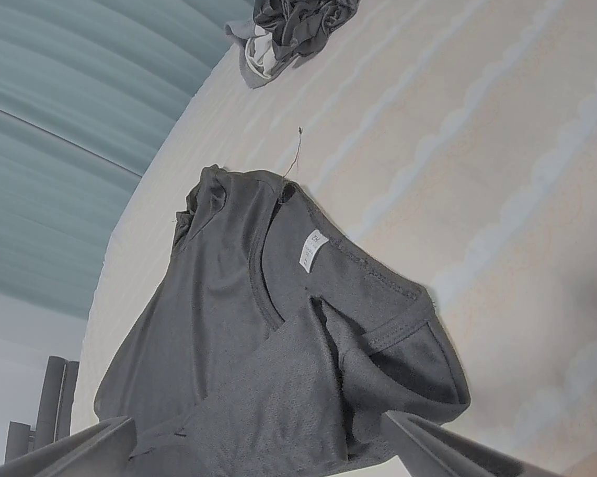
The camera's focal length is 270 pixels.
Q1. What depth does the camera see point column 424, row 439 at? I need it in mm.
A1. Around 65 mm.

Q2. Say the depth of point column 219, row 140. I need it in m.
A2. About 0.518 m from the camera.

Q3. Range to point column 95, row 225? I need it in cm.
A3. Its depth is about 163.8 cm.

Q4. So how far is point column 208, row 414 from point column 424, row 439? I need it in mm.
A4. ~186 mm

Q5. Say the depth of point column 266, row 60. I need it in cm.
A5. Approximately 42.6 cm.

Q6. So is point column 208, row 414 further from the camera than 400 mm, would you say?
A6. No

